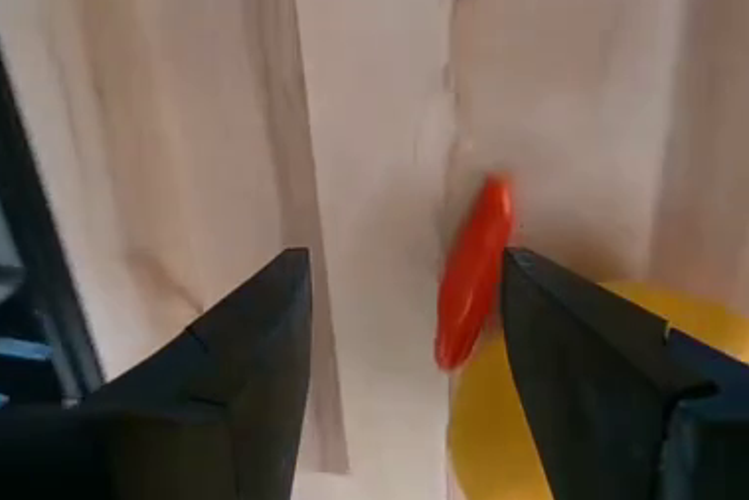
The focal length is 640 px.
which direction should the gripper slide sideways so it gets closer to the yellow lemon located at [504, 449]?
Right
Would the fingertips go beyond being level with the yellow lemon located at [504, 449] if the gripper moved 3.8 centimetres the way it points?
Yes
